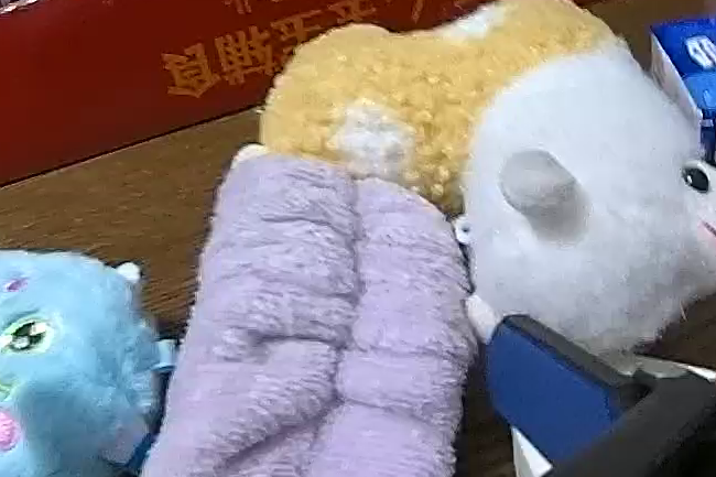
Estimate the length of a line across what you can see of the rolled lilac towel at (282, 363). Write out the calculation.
True span: about 5.3 cm
Opposite edges: (182, 343), (461, 400)
Span in pixels = sqrt((461 - 182)^2 + (400 - 343)^2) = 285 px
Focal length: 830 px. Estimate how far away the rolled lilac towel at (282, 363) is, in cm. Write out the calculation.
Distance = focal length * true span / span in pixels = 830 * 5.3 / 285 = 15.4 cm
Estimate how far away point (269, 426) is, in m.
0.137
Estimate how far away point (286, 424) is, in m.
0.138
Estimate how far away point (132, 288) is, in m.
0.197
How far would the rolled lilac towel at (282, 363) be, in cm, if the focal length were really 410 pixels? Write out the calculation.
Distance = focal length * true span / span in pixels = 410 * 5.3 / 285 = 7.6 cm
